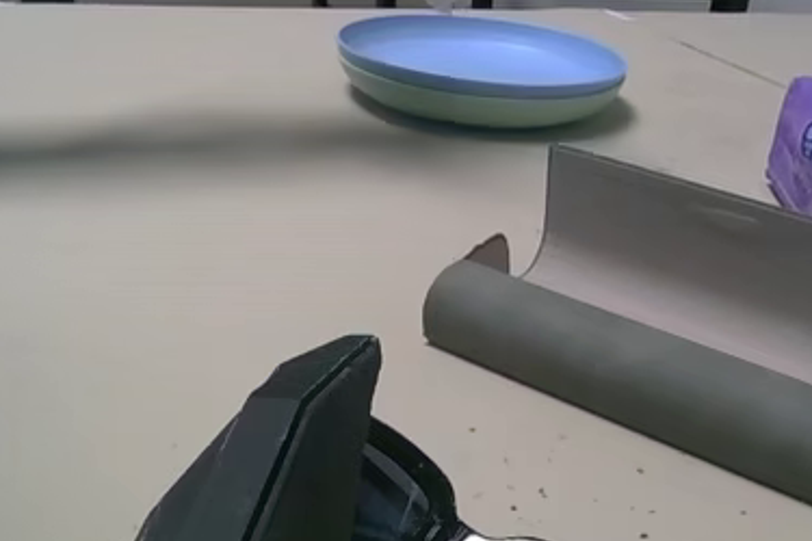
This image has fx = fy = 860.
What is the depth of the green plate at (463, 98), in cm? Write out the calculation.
Physical span ≈ 14.5 cm
Endpoints: (355, 88), (599, 111)
Span in the image = √((599 − 355)² + (111 − 88)²) = 245 px
Distance = focal length × physical span / span in the image = 860 × 14.5 / 245 = 50.9 cm
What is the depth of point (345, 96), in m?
0.531
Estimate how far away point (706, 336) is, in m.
0.321
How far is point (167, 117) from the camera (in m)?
0.452
